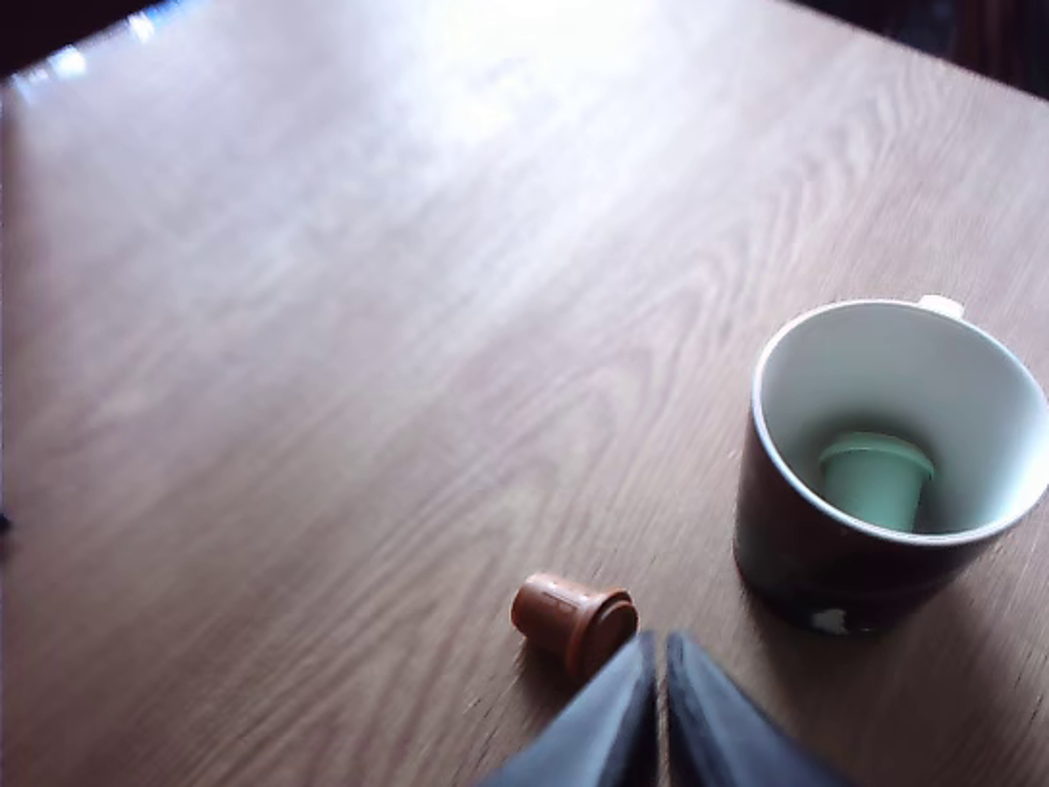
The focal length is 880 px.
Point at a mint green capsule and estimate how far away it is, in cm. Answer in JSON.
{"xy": [874, 477], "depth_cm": 27.5}
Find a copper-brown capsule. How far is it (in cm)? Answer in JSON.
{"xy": [573, 622], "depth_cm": 25.8}
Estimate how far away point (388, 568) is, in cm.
29.2
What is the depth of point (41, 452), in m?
0.310
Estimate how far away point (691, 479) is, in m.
0.318
